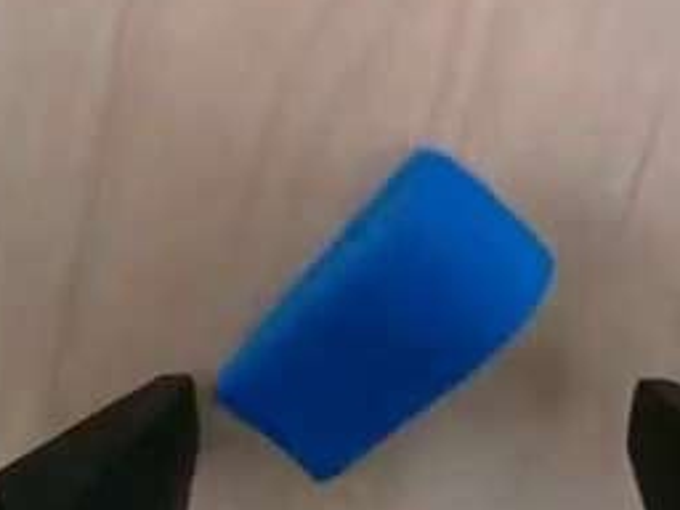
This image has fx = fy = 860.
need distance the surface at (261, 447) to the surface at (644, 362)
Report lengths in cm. 5.2 cm
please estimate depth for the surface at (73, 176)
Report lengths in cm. 10.5 cm
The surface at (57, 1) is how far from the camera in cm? 10.2 cm
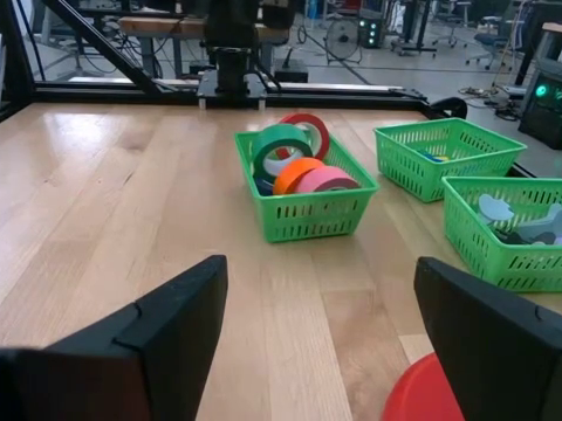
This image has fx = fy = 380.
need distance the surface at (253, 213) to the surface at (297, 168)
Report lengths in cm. 7.1 cm
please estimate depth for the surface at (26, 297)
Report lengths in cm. 28.3 cm
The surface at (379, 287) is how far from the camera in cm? 30.9 cm
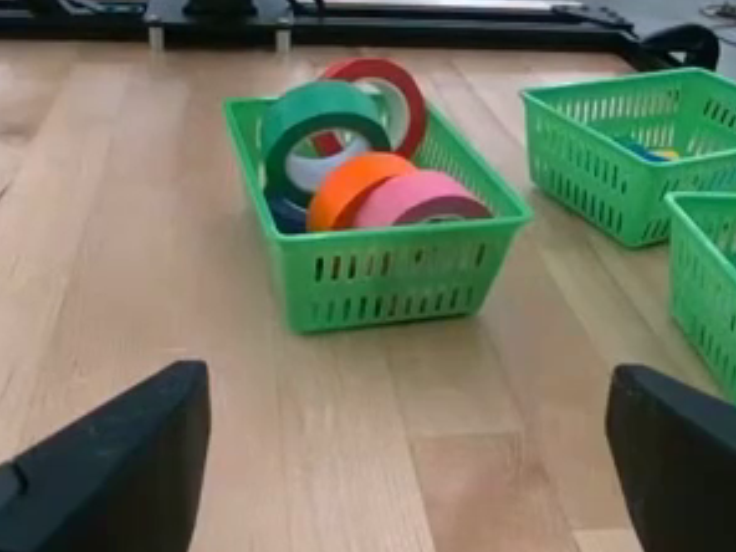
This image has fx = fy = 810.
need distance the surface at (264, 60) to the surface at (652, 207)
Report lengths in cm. 36.5 cm
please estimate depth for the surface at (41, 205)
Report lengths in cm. 43.1 cm
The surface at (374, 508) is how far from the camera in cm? 27.5 cm
